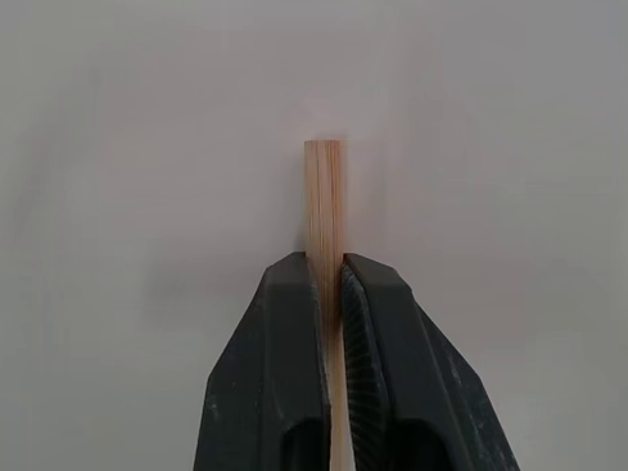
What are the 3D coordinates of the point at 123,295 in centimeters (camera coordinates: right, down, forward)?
(-4.1, 1.3, 10.6)

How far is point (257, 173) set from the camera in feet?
0.34

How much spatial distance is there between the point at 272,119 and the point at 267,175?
0.01m

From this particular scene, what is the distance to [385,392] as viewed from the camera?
64 mm

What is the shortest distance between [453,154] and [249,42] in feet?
0.16

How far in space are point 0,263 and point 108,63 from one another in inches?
1.91

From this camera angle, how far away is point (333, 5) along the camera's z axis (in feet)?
0.34

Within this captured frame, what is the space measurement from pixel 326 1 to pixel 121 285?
72 mm

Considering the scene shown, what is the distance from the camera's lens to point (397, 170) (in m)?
0.11

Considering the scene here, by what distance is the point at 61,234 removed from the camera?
0.10 m

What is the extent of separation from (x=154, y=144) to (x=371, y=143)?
45mm

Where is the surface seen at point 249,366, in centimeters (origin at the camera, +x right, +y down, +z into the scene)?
(-0.9, 1.7, 6.7)

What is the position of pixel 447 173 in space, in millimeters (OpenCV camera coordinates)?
(28, -13, 108)

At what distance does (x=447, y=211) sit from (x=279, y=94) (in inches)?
1.67

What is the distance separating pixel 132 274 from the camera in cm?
10.6

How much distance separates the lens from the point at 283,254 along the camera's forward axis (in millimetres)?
107

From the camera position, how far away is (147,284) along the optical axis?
0.11 meters

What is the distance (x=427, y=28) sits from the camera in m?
0.10
